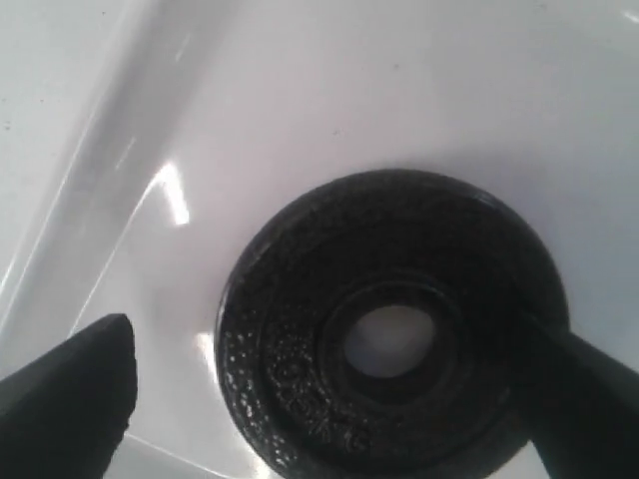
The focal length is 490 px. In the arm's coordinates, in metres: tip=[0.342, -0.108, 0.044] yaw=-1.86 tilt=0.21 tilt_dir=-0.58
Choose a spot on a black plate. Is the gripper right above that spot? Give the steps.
Black plate: at (301, 330)
Where the gripper would land: (322, 336)
Gap right in the picture ≈ -0.006 m
Gap up in the picture ≈ 0.001 m
Picture right, in the arm's axes = (cos(yaw), sin(yaw)) = (cos(-1.86), sin(-1.86)) = (-0.285, -0.958)
Picture up, in the arm's axes = (-sin(yaw), cos(yaw)) = (0.958, -0.285)
Move = gap right × picture right + gap up × picture up = -0.006 × (-0.285, -0.958) + 0.001 × (0.958, -0.285) = (0.003, 0.005) m
Goal = tip + move = (0.342, -0.108) + (0.003, 0.005) = (0.345, -0.103) m
Distance to move = √(0.003² + 0.005²) = 0.006 m
Lined up (within 0.02 m)? 0.006 < 0.02, so yes
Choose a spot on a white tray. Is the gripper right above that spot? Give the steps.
White tray: at (301, 100)
Where the gripper would land: (322, 336)
Gap right in the picture ≈ -0.005 m
Gap up in the picture ≈ 0.061 m
Picture right, in the arm's axes = (cos(yaw), sin(yaw)) = (cos(-1.86), sin(-1.86)) = (-0.285, -0.958)
Picture up, in the arm's axes = (-sin(yaw), cos(yaw)) = (0.958, -0.285)
Move = gap right × picture right + gap up × picture up = -0.005 × (-0.285, -0.958) + 0.061 × (0.958, -0.285) = (0.060, -0.013) m
Goal = tip + move = (0.342, -0.108) + (0.060, -0.013) = (0.402, -0.121) m
Distance to move = √(0.060² + (-0.013)²) = 0.061 m
Lined up (within 0.02 m)? 0.061 ≥ 0.02, so no
